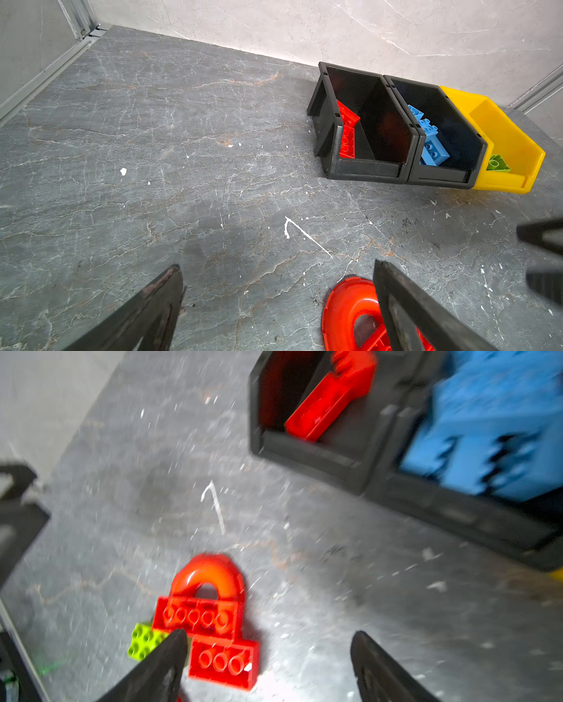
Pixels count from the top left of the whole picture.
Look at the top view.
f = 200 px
> How far must you still advance to be level with the arch @ (344, 304)? Tell me briefly.
0.055 metres along the approach axis.
> To aim the TCP right at the arch @ (344, 304), is that up or down in the image? Answer in a sentence.
Camera frame says down.
> Is the arch @ (344, 304) leftwards compared to the claw?
no
